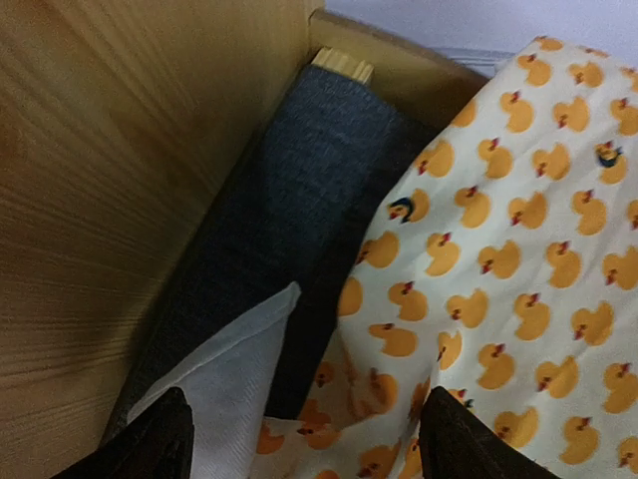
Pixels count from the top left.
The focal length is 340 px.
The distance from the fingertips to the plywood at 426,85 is 0.15 m.
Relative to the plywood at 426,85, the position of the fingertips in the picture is lower.
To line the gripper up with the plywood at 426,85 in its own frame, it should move 0.06 m right and 0.09 m up.
